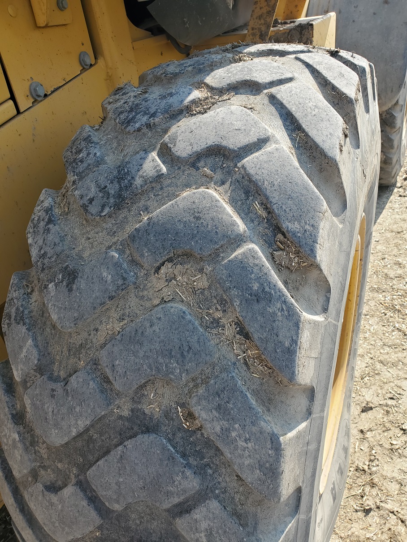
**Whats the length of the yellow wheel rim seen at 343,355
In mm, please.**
around 571 millimeters

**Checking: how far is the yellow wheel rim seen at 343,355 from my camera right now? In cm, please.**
144.2 centimeters from the camera.

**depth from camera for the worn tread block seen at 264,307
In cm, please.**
Its depth is about 95.9 centimeters.

